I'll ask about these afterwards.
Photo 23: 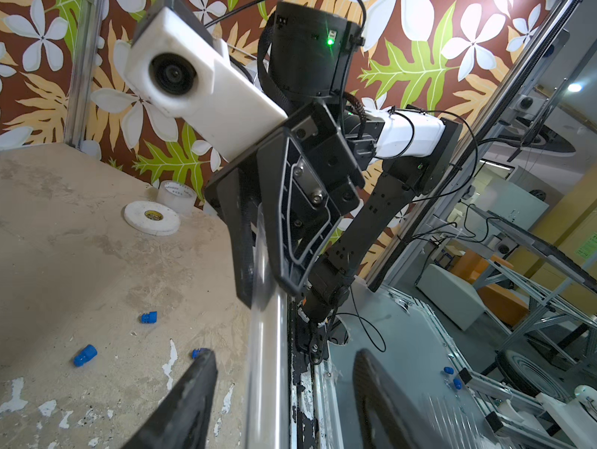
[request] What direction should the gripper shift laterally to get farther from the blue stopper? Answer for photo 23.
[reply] right
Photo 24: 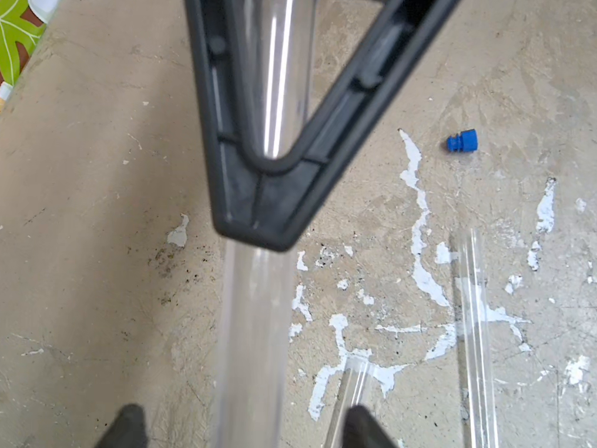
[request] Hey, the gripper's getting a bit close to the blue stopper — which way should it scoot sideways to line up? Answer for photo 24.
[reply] right
